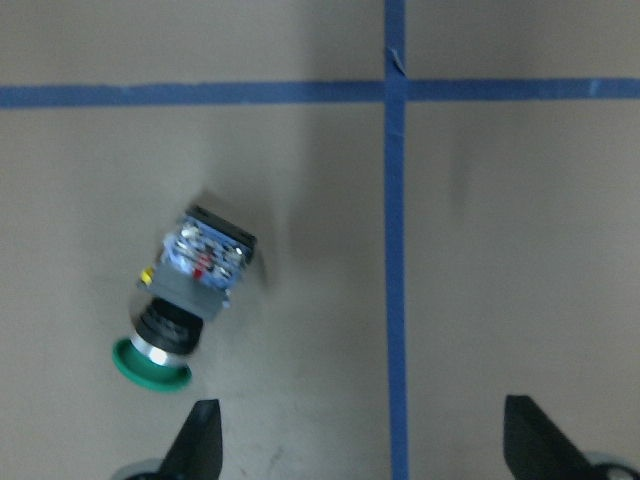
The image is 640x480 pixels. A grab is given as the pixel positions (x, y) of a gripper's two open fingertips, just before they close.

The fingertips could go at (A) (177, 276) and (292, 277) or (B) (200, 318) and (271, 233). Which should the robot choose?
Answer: B

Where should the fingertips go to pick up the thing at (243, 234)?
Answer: [[152, 227], [258, 288]]

